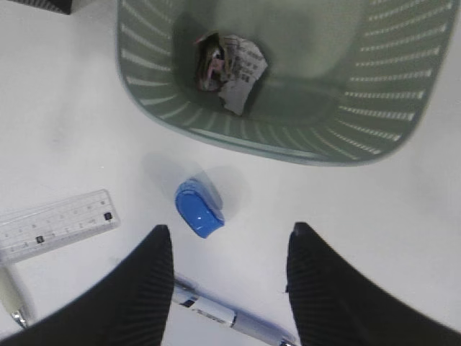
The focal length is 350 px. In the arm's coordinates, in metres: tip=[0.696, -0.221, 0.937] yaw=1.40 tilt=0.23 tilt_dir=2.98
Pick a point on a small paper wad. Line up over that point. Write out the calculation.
Small paper wad: pixel (248, 65)
Where the gripper would land: (225, 155)
Offset right in the picture ≈ 0.015 m
Offset up in the picture ≈ 0.064 m
Picture right, in the arm's axes = (cos(yaw), sin(yaw)) = (cos(1.40), sin(1.40)) = (0.170, 0.985)
Picture up, in the arm's axes = (-sin(yaw), cos(yaw)) = (-0.985, 0.170)
Move = offset right × picture right + offset up × picture up = 0.015 × (0.170, 0.985) + 0.064 × (-0.985, 0.170) = (-0.060, 0.026) m
New position = tip + move = (0.696, -0.221) + (-0.060, 0.026) = (0.636, -0.195) m
Length of the move = √((-0.060)² + 0.026²) = 0.065 m
Lined up to begin with (within 0.02 m)? 0.065 ≥ 0.02, so no
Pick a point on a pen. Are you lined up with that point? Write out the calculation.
Pen: pixel (186, 297)
Where the gripper would land: (225, 155)
Offset right in the picture ≈ -0.030 m
Offset up in the picture ≈ -0.104 m
Picture right, in the arm's axes = (cos(yaw), sin(yaw)) = (cos(1.40), sin(1.40)) = (0.170, 0.985)
Picture up, in the arm's axes = (-sin(yaw), cos(yaw)) = (-0.985, 0.170)
Move = offset right × picture right + offset up × picture up = -0.030 × (0.170, 0.985) + (-0.104) × (-0.985, 0.170) = (0.097, -0.047) m
New position = tip + move = (0.696, -0.221) + (0.097, -0.047) = (0.793, -0.268) m
Length of the move = √(0.097² + (-0.047)²) = 0.108 m
Lined up (within 0.02 m)? 0.108 ≥ 0.02, so no
